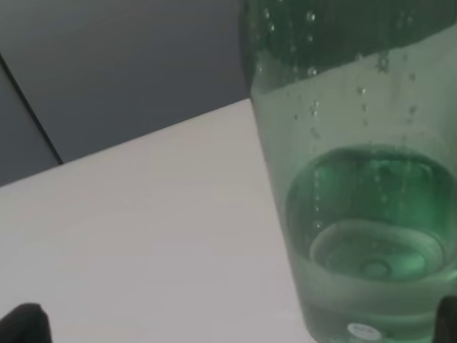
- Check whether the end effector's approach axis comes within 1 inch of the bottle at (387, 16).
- No.
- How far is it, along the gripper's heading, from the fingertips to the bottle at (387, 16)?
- Roughly 28 millimetres.
